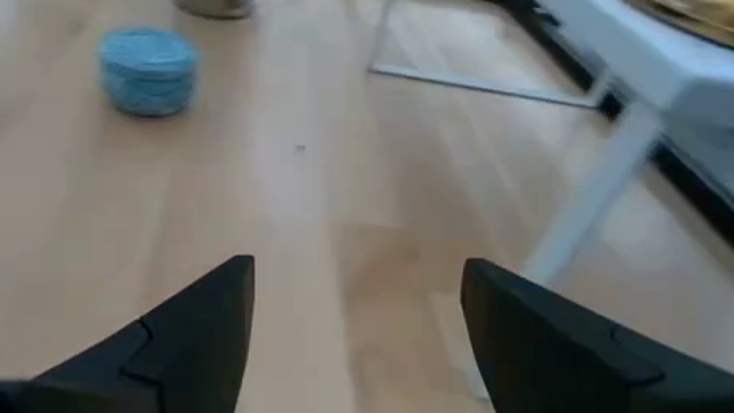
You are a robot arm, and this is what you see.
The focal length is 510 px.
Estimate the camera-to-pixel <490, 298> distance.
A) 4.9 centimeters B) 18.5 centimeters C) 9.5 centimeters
C
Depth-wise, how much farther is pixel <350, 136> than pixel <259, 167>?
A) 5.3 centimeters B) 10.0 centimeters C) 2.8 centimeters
A
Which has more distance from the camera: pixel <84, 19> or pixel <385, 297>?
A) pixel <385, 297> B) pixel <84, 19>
B
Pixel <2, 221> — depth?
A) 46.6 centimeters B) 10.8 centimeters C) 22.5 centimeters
C
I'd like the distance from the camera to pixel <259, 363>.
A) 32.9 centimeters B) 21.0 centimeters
B
